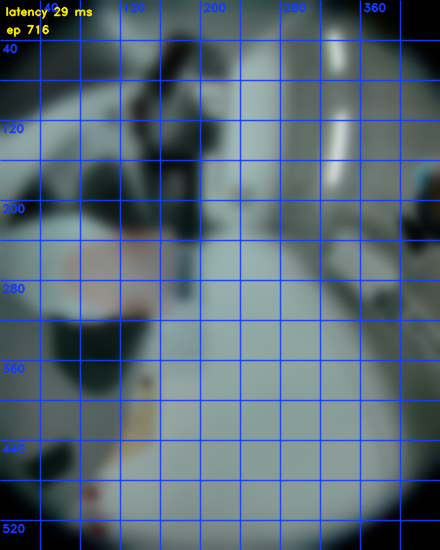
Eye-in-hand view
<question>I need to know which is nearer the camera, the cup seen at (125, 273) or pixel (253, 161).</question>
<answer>The cup seen at (125, 273)</answer>
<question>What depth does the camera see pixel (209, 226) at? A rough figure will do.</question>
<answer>1.7 meters</answer>
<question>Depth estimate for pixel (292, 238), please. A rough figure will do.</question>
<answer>2.5 meters</answer>
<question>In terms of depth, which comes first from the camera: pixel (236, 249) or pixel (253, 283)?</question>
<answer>Pixel (253, 283)</answer>
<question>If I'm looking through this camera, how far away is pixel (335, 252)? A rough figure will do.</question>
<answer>1.4 meters</answer>
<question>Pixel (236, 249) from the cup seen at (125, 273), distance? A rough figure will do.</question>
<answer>2.0 meters</answer>
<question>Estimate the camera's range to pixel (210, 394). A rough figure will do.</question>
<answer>0.6 meters</answer>
